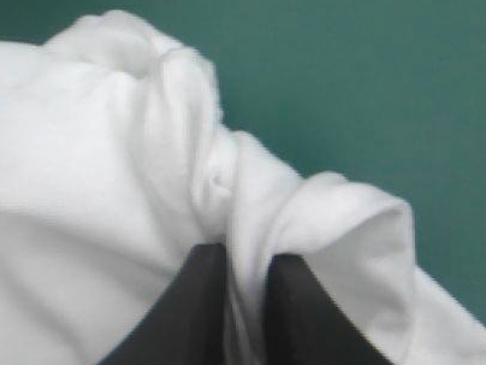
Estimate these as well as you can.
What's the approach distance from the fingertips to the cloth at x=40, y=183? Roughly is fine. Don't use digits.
three centimetres

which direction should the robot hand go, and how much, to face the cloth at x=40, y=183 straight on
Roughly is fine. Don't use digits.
five centimetres to the left / one centimetre up

